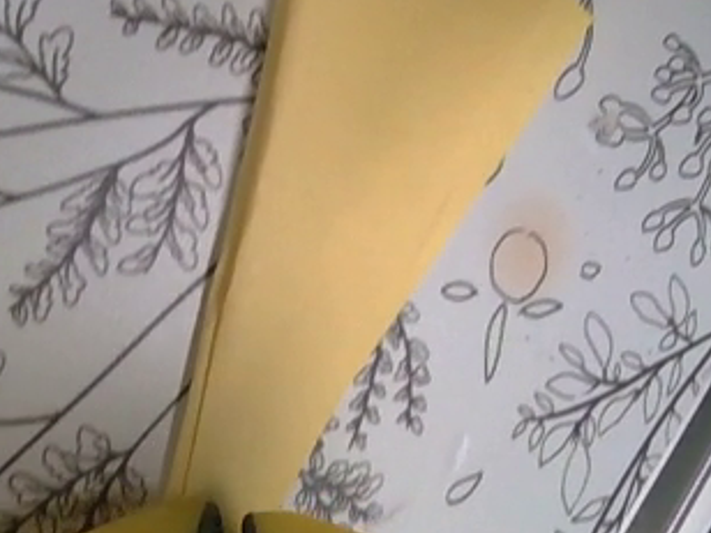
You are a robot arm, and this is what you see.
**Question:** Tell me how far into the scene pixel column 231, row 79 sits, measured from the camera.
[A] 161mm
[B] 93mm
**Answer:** [B]

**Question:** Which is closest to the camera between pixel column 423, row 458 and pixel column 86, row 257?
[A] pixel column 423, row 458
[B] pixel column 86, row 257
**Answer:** [B]

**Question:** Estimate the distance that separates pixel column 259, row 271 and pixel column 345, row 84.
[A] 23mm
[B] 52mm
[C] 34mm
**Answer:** [A]

